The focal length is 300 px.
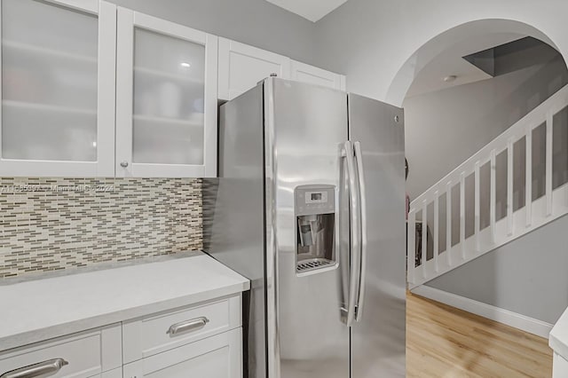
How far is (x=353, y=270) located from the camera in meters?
1.40

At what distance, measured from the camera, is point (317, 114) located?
4.45 feet

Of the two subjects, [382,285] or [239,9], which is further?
[239,9]

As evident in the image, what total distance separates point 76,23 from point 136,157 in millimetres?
615

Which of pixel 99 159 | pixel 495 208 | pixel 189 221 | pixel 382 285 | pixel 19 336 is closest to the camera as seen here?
pixel 19 336

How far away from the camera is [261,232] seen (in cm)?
130

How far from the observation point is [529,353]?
2.31 meters

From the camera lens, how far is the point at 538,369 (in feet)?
6.89

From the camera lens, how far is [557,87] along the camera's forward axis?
2.96 meters

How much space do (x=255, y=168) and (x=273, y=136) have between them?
0.19m

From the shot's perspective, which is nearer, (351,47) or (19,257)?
(19,257)

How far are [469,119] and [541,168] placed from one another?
1164mm

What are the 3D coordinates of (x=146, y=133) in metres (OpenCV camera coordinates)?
(-0.68, -0.27, 1.47)

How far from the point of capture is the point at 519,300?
2715 millimetres

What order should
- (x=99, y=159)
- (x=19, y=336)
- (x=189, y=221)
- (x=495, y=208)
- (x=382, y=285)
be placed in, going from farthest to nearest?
(x=495, y=208), (x=189, y=221), (x=382, y=285), (x=99, y=159), (x=19, y=336)

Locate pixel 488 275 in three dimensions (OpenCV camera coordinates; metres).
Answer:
(2.01, 0.85, 2.94)

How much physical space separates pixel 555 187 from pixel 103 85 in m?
3.52

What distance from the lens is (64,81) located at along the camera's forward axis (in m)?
1.28

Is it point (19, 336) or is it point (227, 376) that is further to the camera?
point (227, 376)

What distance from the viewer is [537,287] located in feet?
8.51

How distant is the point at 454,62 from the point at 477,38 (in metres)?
0.57

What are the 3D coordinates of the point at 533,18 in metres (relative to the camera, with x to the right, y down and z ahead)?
(1.22, -0.84, 1.46)

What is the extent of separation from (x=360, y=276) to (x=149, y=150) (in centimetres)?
120
